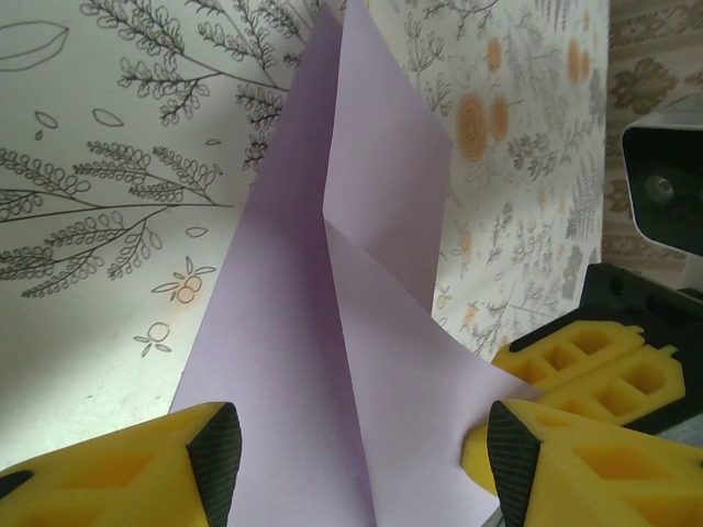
Depth reading at the sheet at (x=330, y=328)? Answer: 174 millimeters
Where along the depth axis is the spot at pixel (x=448, y=417), counting from the camera? Answer: 122 millimeters
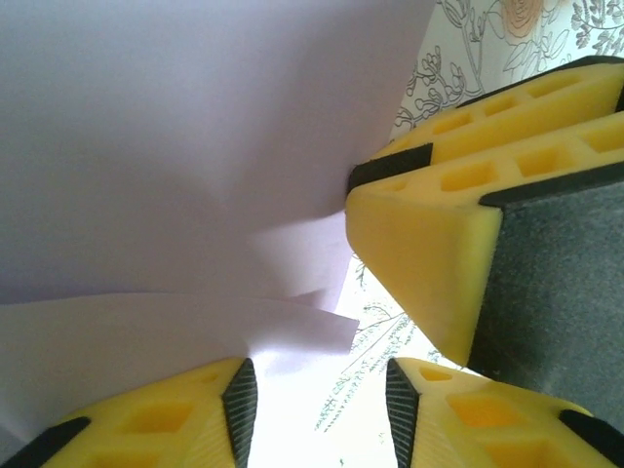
Depth reading at the spot at pixel (x=216, y=347)? Answer: 87 millimeters
Where along the depth axis is the sheet at (x=176, y=146), counting from the camera? Answer: 70 millimeters
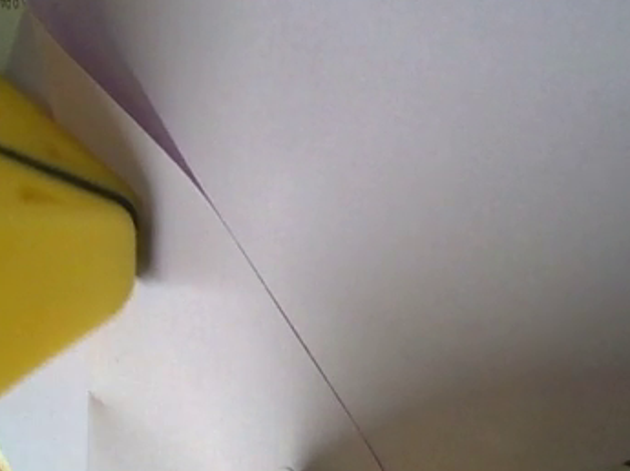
Depth reading at the spot at pixel (x=218, y=307)? Answer: 96 millimeters
Where along the depth axis is the paper at (x=517, y=121), counting from the camera? Answer: 64 millimeters
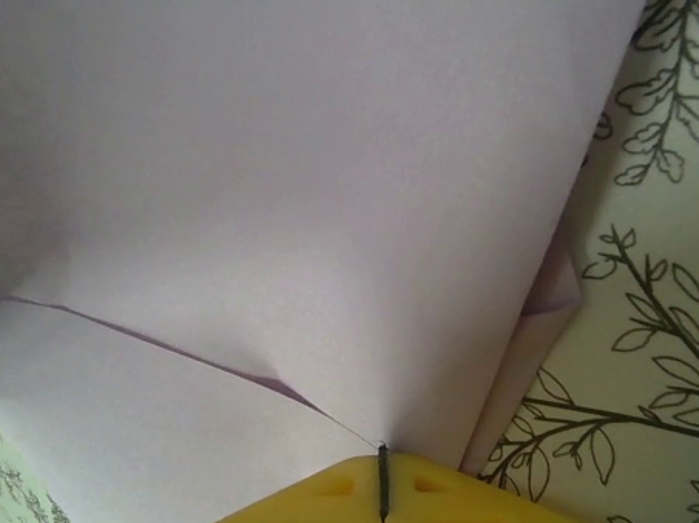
Depth reading at the spot at pixel (x=218, y=241)? Answer: 95 millimeters
Where along the depth axis is the paper at (x=264, y=118), counting from the camera? Answer: 83 millimeters
